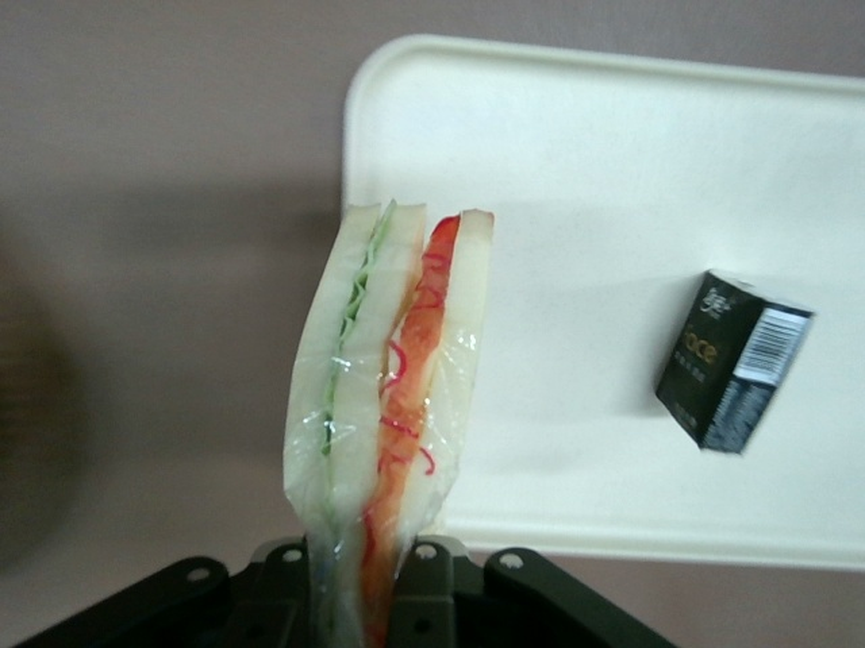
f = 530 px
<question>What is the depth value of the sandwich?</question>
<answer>12.1 cm</answer>
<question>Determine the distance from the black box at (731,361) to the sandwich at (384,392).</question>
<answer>17.5 cm</answer>
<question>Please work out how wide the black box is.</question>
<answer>5.3 cm</answer>
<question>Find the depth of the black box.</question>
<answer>22.6 cm</answer>
